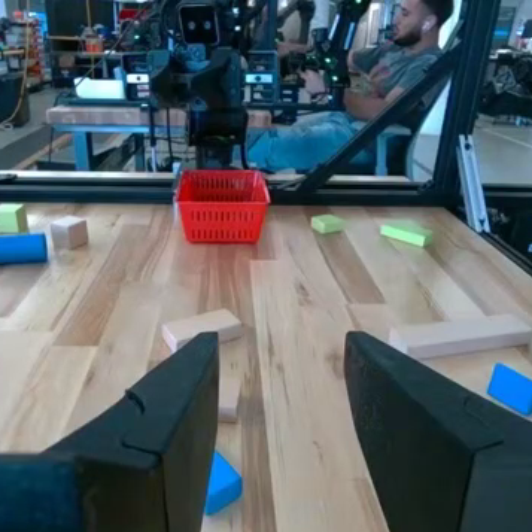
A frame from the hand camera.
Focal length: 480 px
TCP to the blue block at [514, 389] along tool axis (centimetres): 19.6
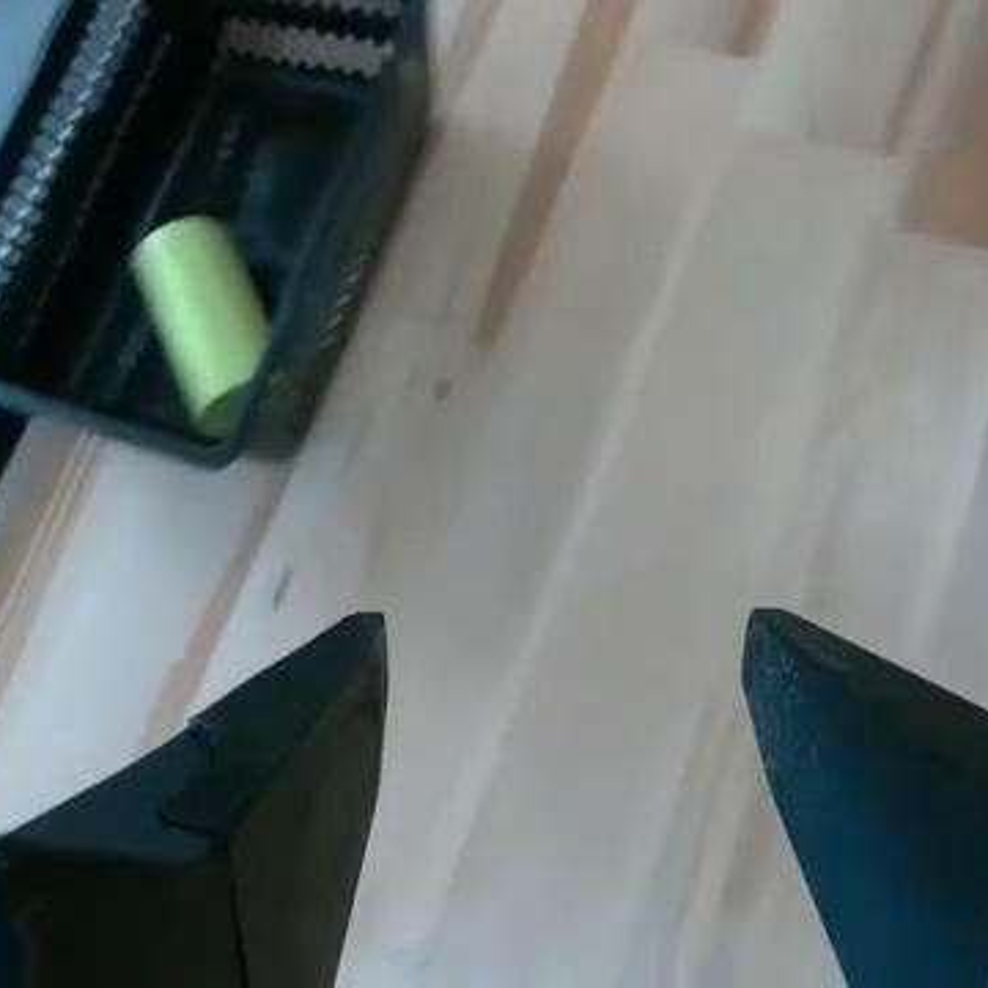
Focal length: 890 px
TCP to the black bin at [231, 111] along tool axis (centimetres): 23.5
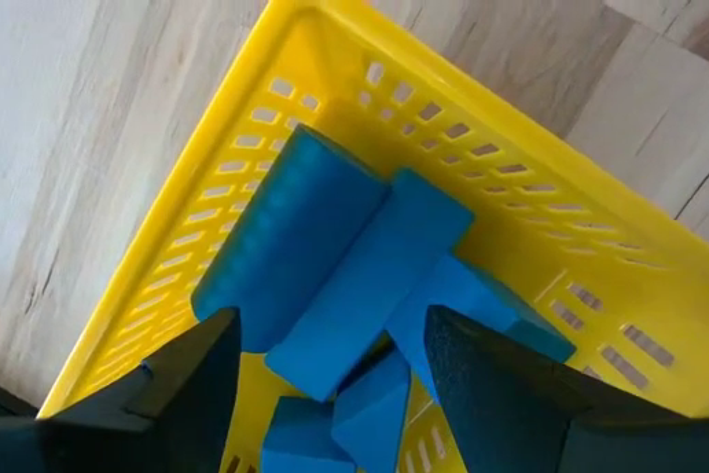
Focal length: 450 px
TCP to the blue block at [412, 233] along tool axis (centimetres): 1.9
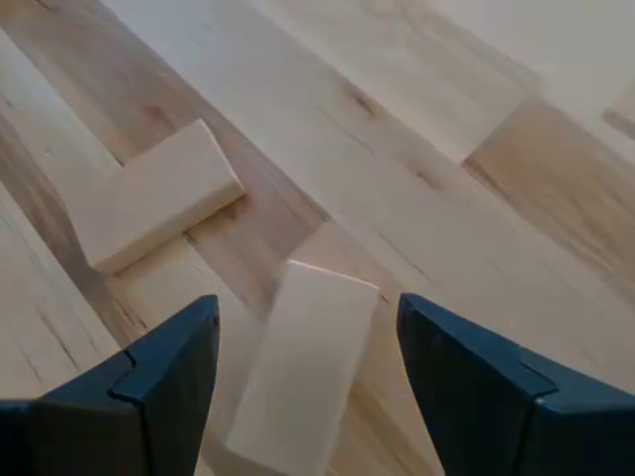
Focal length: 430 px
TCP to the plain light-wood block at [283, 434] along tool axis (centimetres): 1.1
